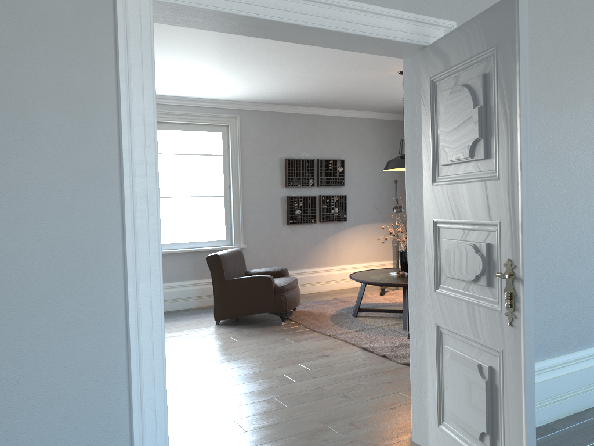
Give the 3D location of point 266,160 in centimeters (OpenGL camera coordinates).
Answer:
(-43, 84, -729)

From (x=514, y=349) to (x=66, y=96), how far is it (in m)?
1.87

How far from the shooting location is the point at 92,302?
1.81 m

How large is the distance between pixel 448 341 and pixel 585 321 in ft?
4.32

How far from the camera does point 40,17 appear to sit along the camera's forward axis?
5.63 ft

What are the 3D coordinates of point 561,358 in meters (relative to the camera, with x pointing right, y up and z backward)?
(1.58, -0.83, -3.08)

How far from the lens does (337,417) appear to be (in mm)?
3141

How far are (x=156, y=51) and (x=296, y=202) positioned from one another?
330 centimetres

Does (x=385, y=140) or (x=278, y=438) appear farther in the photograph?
(x=385, y=140)

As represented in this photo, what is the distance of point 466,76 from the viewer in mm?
2233

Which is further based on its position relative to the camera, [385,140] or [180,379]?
[385,140]

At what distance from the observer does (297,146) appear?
7.54 m

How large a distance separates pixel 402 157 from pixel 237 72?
199cm

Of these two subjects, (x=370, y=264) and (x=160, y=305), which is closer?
(x=160, y=305)

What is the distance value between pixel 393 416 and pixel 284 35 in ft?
7.49

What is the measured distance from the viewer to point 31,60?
1.70m

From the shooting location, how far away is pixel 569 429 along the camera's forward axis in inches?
114

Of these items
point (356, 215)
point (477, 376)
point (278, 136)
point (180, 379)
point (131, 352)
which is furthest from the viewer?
point (356, 215)

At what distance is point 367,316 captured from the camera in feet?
19.4

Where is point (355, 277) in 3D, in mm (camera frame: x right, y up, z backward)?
(647, -639, -5713)

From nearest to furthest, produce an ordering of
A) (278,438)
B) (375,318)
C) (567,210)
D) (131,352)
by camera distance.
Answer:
(131,352) → (278,438) → (567,210) → (375,318)

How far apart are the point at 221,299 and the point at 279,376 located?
191cm

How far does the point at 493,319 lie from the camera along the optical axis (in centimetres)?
209
